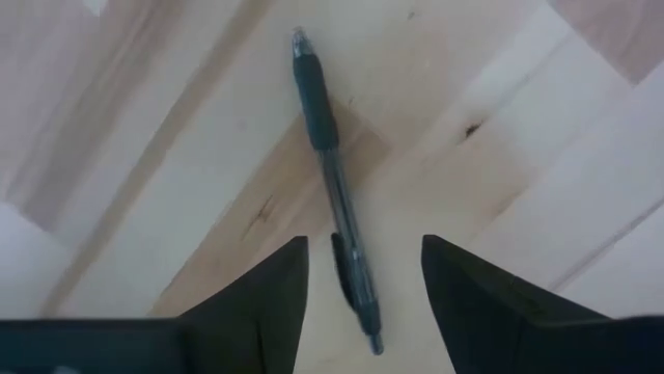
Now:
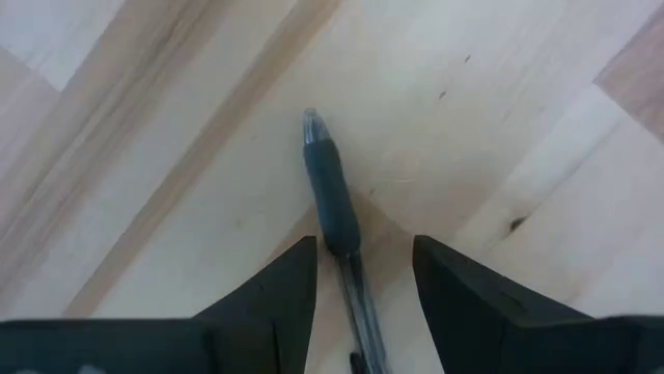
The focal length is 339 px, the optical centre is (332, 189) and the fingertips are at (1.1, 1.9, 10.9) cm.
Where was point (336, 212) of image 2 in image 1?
[319, 116]
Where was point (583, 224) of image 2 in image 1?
[529, 132]
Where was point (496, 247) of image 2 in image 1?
[454, 150]
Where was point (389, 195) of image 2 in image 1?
[365, 104]
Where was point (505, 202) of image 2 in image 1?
[463, 111]
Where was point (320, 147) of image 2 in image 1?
[305, 61]
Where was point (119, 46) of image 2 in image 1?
out of view
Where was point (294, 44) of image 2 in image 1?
out of view
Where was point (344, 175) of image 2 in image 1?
[327, 87]
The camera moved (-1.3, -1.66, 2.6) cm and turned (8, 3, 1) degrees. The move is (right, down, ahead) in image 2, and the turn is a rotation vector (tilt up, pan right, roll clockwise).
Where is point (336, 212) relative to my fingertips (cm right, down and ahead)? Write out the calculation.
Match in image 1: (319, 116)
Lens distortion: small
With the camera's turn undone = (319, 116) rotated by (-8, -3, -1) degrees = (301, 165)
Disparity in y = 165 - 212 = -47 px
Pixels from centre = 165 - 189 = -24 px
Depth = (focal length * move down - pixels from centre * move ahead) / disparity = (339 * (-1.66) - (-24) * 2.6) / (-47) = (-562.74 - (-62.4)) / (-47) = -500.34 / (-47) = 10.6 cm
Right of the camera = (x - centre x) * depth / focal length = (336 - 332) * 10.6 / 339 = 0.1 cm
Down from the camera = (y - centre y) * depth / focal length = (212 - 189) * 10.6 / 339 = 0.7 cm
Offset = (right, down, depth) - fingertips = (0.1, 0.7, 10.6) - (1.1, 1.9, 10.9) = (-1.0, -1.2, -0.3) cm
Between the fingers? maybe
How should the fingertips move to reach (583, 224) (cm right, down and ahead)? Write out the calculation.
Match in image 1: (529, 132)
Lens distortion: small
With the camera's turn undone = (529, 132) rotated by (-8, -3, -1) degrees = (503, 178)
Disparity in x = 503 - 583 = -80 px
Pixels from centre = 503 - 332 = 171 px
Depth = (focal length * move right - pixels from centre * move ahead) / disparity = (339 * (-1.3) - 171 * 2.6) / (-80) = (-440.7 - 444.6) / (-80) = -885.3 / (-80) = 11.1 cm
Right of the camera = (x - centre x) * depth / focal length = (583 - 332) * 11.1 / 339 = 8.2 cm
Down from the camera = (y - centre y) * depth / focal length = (224 - 189) * 11.1 / 339 = 1.1 cm
Offset = (right, down, depth) - fingertips = (8.2, 1.1, 11.1) - (1.1, 1.9, 10.9) = (7.1, -0.8, 0.2) cm
Between the fingers? no
